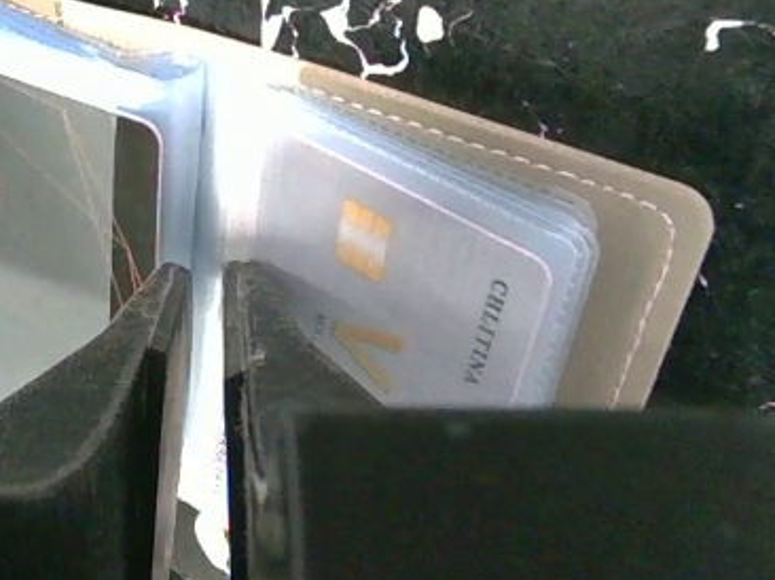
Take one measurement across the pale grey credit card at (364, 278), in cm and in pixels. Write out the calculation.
Physical span ≈ 4.5 cm
Opposite edges: (257, 223), (528, 363)
Span in pixels = √((528 − 257)² + (363 − 223)²) = 305 px
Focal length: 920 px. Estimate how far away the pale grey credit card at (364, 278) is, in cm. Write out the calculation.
Distance from the camera = focal length × physical span ÷ span in pixels = 920 × 4.5 ÷ 305 = 13.6 cm
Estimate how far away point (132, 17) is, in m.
0.147
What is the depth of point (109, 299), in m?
0.154
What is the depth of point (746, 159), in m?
0.107
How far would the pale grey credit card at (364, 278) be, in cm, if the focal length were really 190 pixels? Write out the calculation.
Distance from the camera = focal length × physical span ÷ span in pixels = 190 × 4.5 ÷ 305 = 2.8 cm
